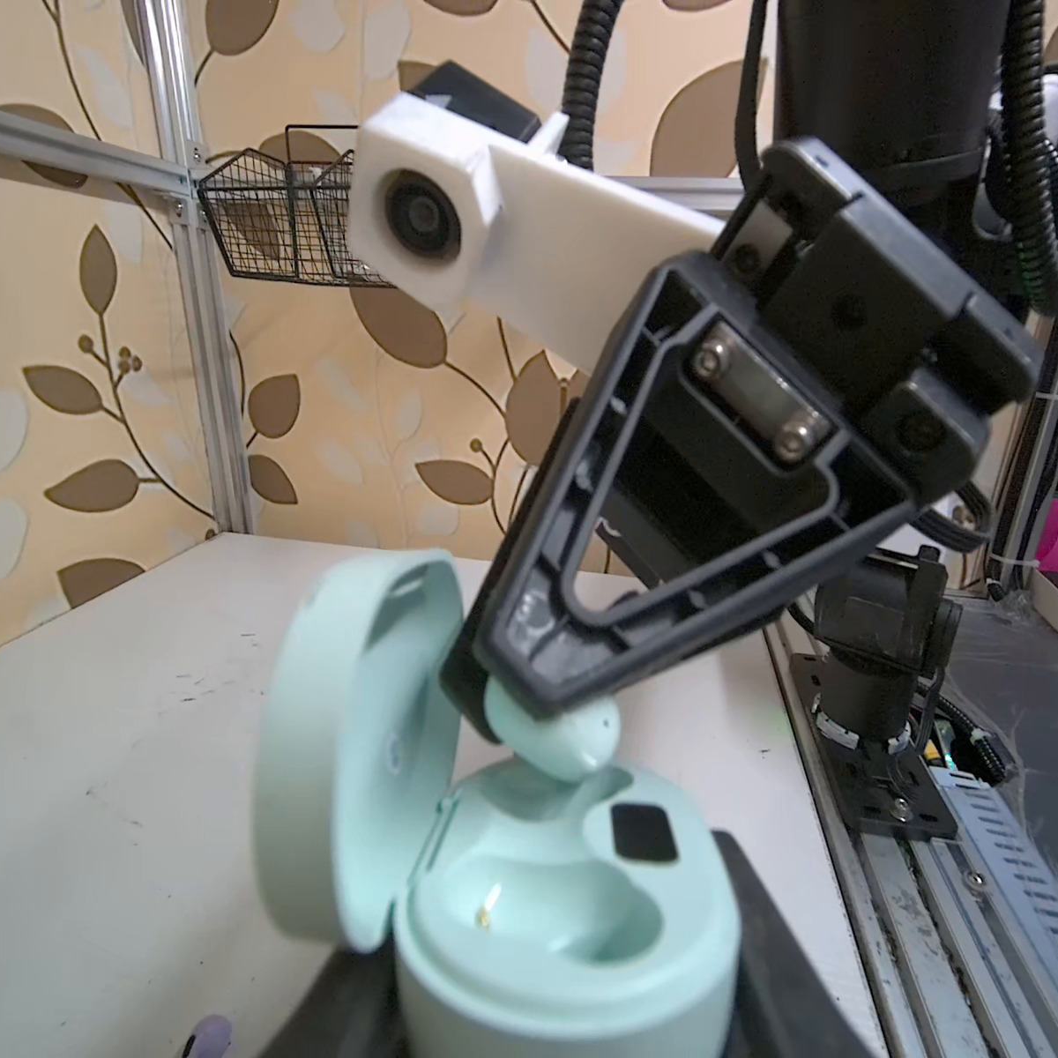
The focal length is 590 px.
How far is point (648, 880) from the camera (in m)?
0.07
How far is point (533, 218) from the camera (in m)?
0.14
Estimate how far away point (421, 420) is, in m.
0.79
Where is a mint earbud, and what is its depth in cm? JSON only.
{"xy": [554, 737], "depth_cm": 8.5}
